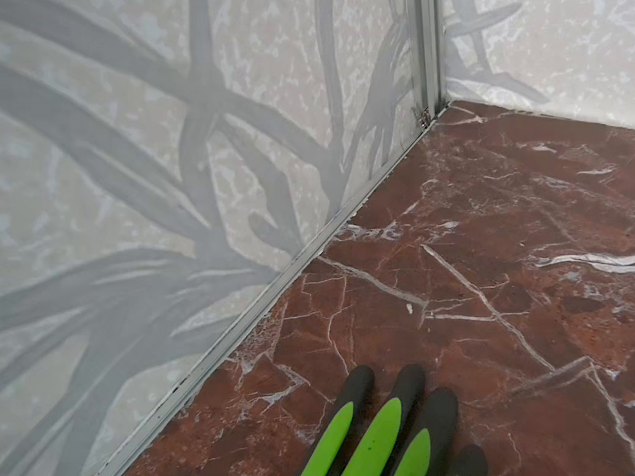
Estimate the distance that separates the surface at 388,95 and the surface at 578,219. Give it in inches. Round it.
approximately 11 in

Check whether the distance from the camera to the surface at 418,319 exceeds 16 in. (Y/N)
N

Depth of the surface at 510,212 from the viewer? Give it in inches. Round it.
approximately 13 in

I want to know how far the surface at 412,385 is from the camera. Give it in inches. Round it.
approximately 9 in

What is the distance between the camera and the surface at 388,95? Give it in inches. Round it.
approximately 19 in

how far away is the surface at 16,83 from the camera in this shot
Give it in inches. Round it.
approximately 10 in

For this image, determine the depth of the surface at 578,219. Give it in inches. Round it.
approximately 12 in

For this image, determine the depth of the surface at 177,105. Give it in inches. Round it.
approximately 12 in

